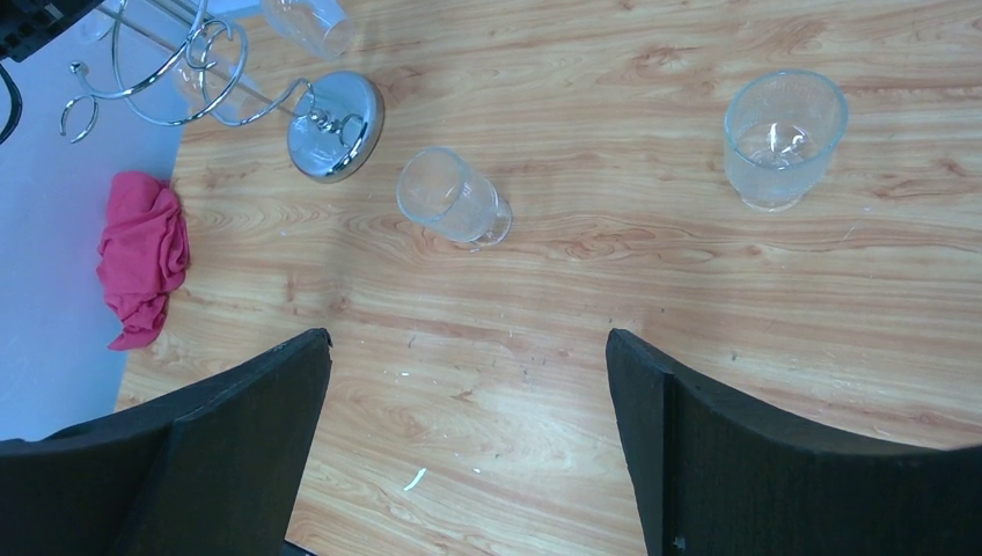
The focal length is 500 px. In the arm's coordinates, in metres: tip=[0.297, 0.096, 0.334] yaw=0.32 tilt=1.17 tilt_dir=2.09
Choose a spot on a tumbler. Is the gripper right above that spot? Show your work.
Tumbler: pixel (784, 137)
Going straight down, the gripper lands at: (638, 384)
Gap right in the image ≈ 0.127 m
Gap up in the image ≈ 0.170 m
Image right, in the arm's axes = (cos(yaw), sin(yaw)) = (cos(0.32), sin(0.32)) = (0.949, 0.315)
Image up, in the arm's axes = (-sin(yaw), cos(yaw)) = (-0.315, 0.949)
Move = gap right * image right + gap up * image up = 0.127 * (0.949, 0.315) + 0.170 * (-0.315, 0.949) = (0.067, 0.201) m
Target = tip + move = (0.297, 0.096) + (0.067, 0.201) = (0.364, 0.297) m
Length of the move = sqrt(0.067^2 + 0.201^2) = 0.212 m
Lined up (within 0.02 m)? 0.212 >= 0.02, so no
